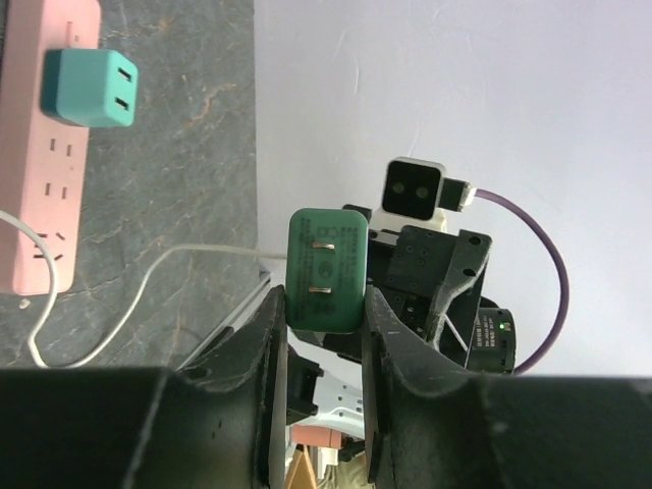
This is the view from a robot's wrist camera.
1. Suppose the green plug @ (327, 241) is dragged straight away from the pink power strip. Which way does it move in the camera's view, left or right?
Right.
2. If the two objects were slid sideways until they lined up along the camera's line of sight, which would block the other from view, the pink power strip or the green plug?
The green plug.
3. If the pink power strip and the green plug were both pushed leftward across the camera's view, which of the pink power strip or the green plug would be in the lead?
The pink power strip.
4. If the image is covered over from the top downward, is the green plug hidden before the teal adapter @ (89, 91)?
No.
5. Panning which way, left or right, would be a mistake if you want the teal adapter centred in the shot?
Right.
